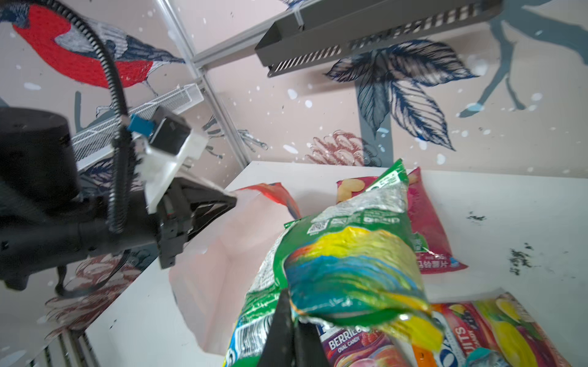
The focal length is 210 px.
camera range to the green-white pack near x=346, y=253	8.6 cm.
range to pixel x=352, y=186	51.9 cm.
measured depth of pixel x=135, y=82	63.0 cm.
